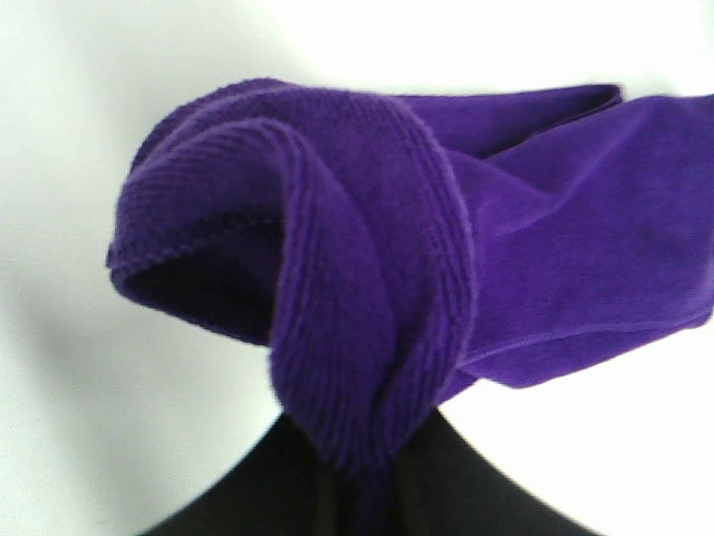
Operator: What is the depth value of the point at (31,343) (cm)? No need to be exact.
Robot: It's roughly 20 centimetres from the lens.
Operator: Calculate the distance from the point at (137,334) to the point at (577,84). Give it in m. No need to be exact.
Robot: About 0.21 metres, straight-line.
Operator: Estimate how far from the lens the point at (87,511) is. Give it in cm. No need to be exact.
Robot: Maybe 20 centimetres.
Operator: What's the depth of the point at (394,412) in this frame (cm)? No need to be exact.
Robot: 9 centimetres.
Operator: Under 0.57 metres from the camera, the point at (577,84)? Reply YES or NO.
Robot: YES.
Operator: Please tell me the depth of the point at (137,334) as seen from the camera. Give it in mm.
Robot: It's 205 millimetres away.
